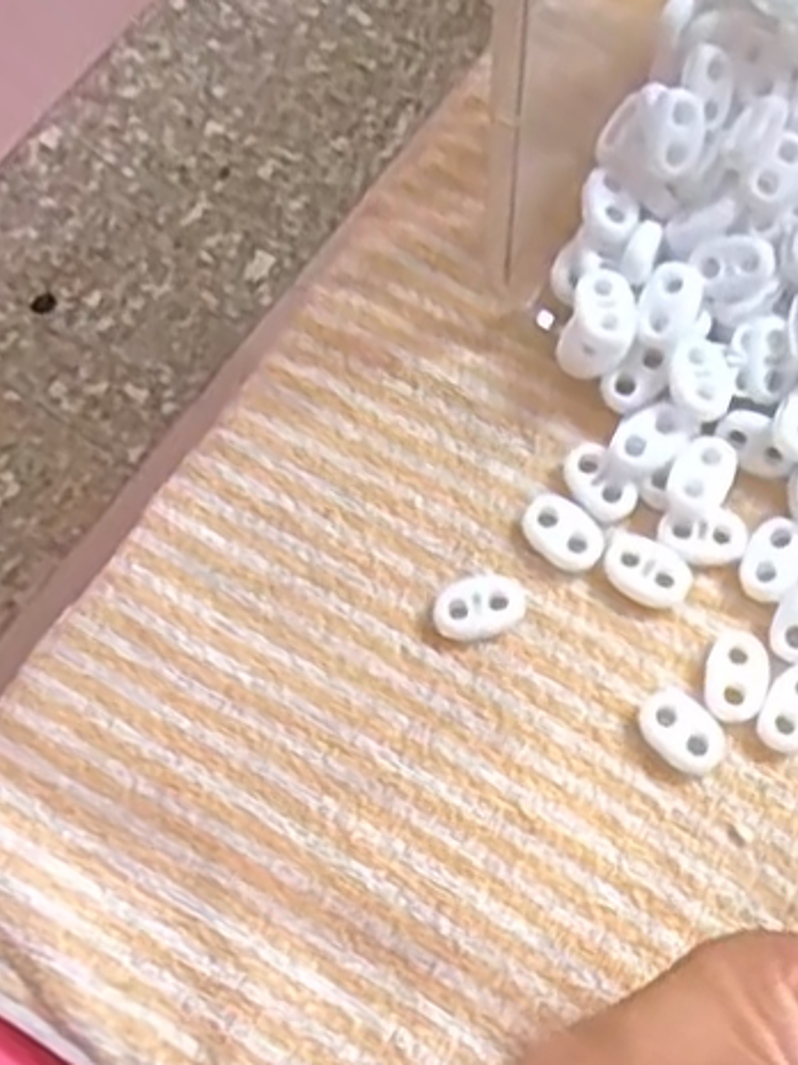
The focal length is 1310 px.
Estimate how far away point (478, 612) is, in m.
0.327
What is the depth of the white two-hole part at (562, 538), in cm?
33.5
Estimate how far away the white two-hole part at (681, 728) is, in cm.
31.7
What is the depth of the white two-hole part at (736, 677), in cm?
32.0
